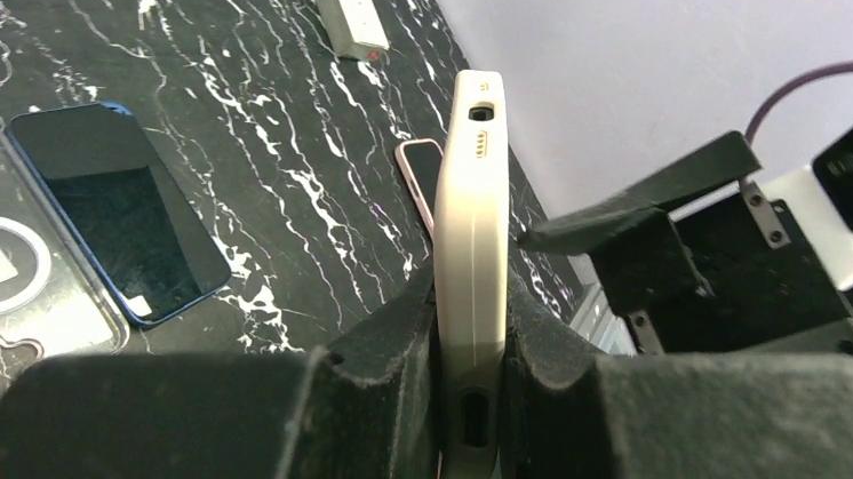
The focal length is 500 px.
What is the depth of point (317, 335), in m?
0.394
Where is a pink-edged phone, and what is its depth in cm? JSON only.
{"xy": [421, 176], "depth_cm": 55.7}
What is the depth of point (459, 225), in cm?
8.1
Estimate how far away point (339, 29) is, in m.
0.528
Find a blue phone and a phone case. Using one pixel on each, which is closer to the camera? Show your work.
Blue phone: pixel (120, 222), depth ≈ 30.6 cm
Phone case: pixel (471, 205), depth ≈ 8.3 cm
Comparison: 8.3 < 30.6
Answer: phone case
